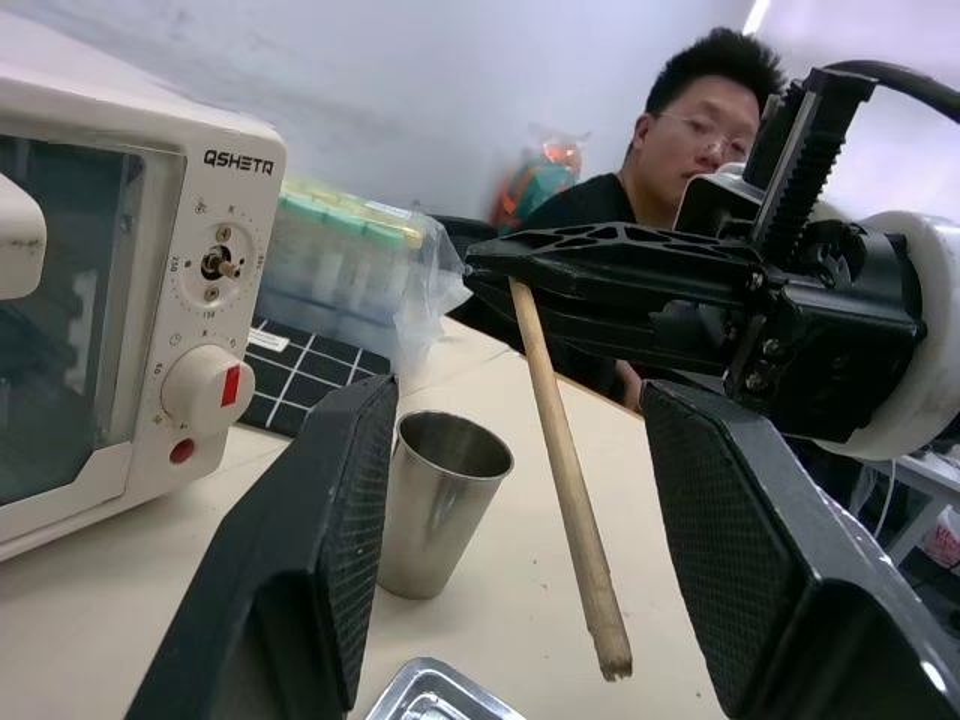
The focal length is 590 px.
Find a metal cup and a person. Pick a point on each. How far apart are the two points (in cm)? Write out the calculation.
Metal cup: at (435, 501), depth: about 28.5 cm
Person: at (705, 135), depth: about 86.9 cm
Difference in the image plane: about 55.0 cm
Depth difference = 86.9 - 28.5 = 58.4 cm
Distance = sqrt(difference in the image plane^2 + depth difference^2) = sqrt(55.0^2 + 58.4^2) = 80.2 cm
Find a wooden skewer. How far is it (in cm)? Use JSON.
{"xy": [563, 467], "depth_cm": 9.9}
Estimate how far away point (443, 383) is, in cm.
58.9
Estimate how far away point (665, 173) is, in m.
0.900
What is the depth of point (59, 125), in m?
0.166
